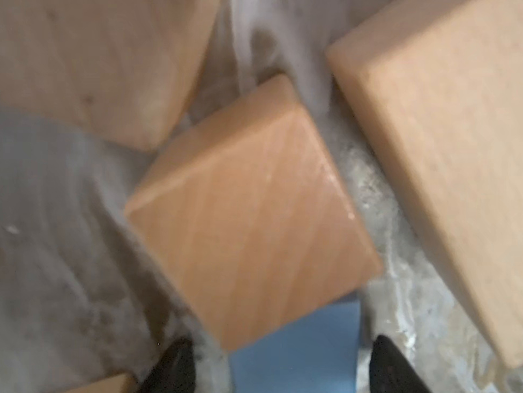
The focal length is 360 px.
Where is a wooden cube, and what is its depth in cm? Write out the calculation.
Location: (247, 223)
Edge pixels: (163, 271), (337, 170)
Size in the image = √((337 − 163)² + (271 − 170)²) = 201 px
Actual size ≈ 2.8 cm
Depth = focal length × actual size ÷ size in the image = 360 × 2.8 ÷ 201 = 5.0 cm
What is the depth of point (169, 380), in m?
0.077
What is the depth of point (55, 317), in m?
0.089
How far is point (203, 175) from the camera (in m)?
0.048
